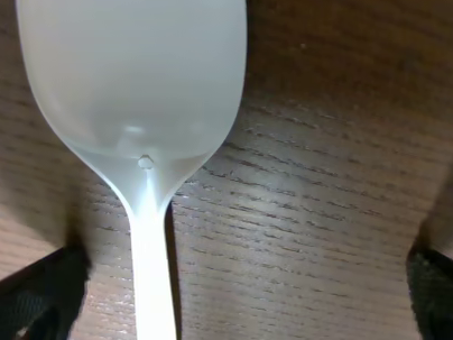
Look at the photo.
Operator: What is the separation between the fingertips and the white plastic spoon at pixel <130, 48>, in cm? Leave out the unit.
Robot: 6.2
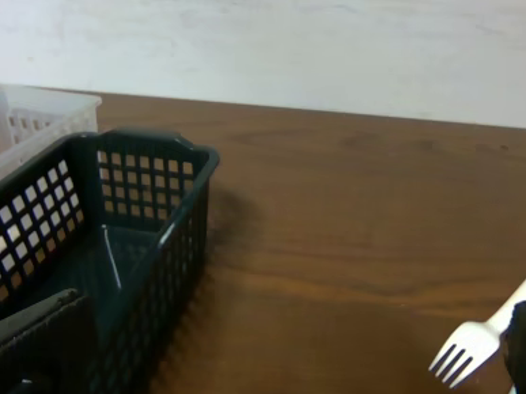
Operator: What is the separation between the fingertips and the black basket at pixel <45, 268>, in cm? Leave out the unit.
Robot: 29.7
